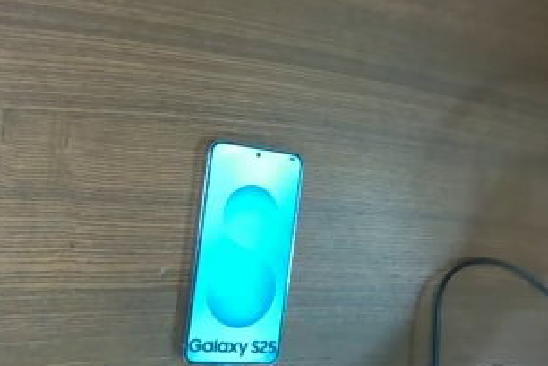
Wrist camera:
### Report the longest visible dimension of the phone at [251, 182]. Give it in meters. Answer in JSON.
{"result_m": 0.144}

